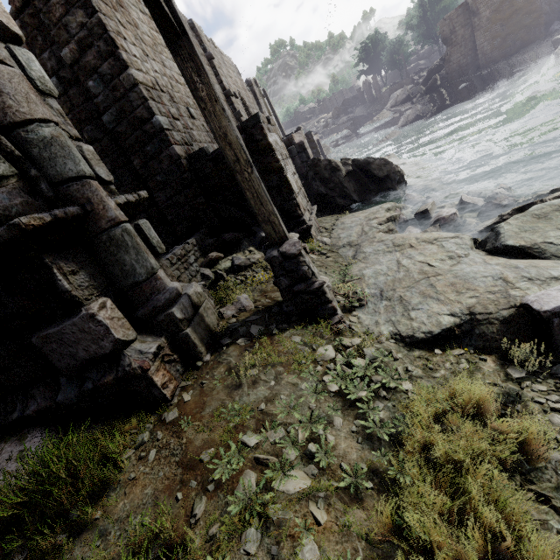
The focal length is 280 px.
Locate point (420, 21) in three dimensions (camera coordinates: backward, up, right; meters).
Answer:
(-53.09, 49.03, 26.63)

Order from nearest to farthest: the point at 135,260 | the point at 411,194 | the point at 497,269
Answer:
1. the point at 135,260
2. the point at 497,269
3. the point at 411,194

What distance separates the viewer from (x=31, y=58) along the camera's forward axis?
3.69m

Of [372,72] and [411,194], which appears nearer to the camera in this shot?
[411,194]

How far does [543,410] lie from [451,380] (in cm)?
78

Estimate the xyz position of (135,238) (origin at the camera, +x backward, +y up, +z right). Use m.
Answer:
(-3.69, 0.55, -1.91)

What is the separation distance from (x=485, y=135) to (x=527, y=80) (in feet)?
36.4

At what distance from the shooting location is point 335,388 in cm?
303

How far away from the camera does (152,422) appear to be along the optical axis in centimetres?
307

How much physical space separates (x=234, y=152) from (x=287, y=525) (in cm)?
382

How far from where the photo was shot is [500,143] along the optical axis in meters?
14.3

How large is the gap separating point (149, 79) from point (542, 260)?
360 inches

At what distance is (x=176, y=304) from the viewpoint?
3674mm

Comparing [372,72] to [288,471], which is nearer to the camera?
[288,471]

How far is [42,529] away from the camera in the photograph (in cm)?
224

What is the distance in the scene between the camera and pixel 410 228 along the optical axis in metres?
7.71

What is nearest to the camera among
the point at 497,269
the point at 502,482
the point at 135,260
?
the point at 502,482

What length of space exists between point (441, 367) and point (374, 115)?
61.8 meters

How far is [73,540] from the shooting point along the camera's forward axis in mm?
2270

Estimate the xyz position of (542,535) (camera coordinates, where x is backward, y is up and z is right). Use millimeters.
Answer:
(-1652, -1510, 1546)

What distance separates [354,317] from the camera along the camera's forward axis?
4.49 meters

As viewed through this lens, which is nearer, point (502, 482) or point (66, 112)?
point (502, 482)

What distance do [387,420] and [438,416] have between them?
0.49 meters
